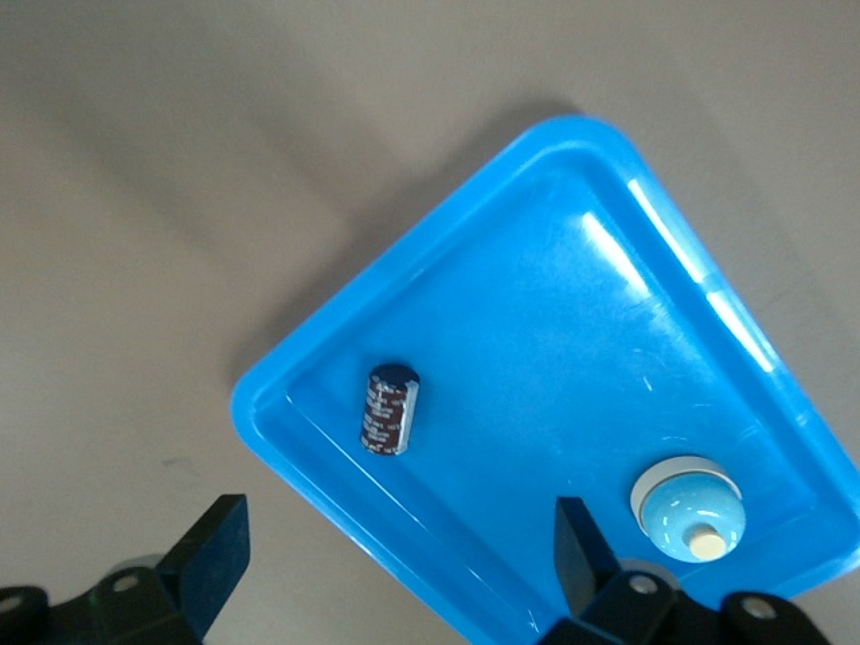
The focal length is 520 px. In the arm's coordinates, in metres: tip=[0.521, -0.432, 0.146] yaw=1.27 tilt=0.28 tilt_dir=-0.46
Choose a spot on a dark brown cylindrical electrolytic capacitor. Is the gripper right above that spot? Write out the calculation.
Dark brown cylindrical electrolytic capacitor: pixel (393, 386)
Going straight down, the gripper lands at: (428, 341)
Offset right in the picture ≈ -0.018 m
Offset up in the picture ≈ -0.016 m
Picture right, in the arm's axes = (cos(yaw), sin(yaw)) = (cos(1.27), sin(1.27)) = (0.296, 0.955)
Picture up, in the arm's axes = (-sin(yaw), cos(yaw)) = (-0.955, 0.296)
Move = offset right × picture right + offset up × picture up = -0.018 × (0.296, 0.955) + (-0.016) × (-0.955, 0.296) = (0.010, -0.022) m
New position = tip + move = (0.521, -0.432) + (0.010, -0.022) = (0.531, -0.454) m
Length of the move = √(0.010² + (-0.022)²) = 0.024 m
Lined up (within 0.02 m)? 0.024 ≥ 0.02, so no
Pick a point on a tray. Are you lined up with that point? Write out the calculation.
Tray: pixel (574, 335)
Going straight down, the gripper lands at: (428, 341)
Offset right in the picture ≈ 0.085 m
Offset up in the picture ≈ 0.004 m
Picture right, in the arm's axes = (cos(yaw), sin(yaw)) = (cos(1.27), sin(1.27)) = (0.296, 0.955)
Picture up, in the arm's axes = (-sin(yaw), cos(yaw)) = (-0.955, 0.296)
Move = offset right × picture right + offset up × picture up = 0.085 × (0.296, 0.955) + 0.004 × (-0.955, 0.296) = (0.021, 0.082) m
New position = tip + move = (0.521, -0.432) + (0.021, 0.082) = (0.542, -0.350) m
Length of the move = √(0.021² + 0.082²) = 0.085 m
Lined up (within 0.02 m)? 0.085 ≥ 0.02, so no
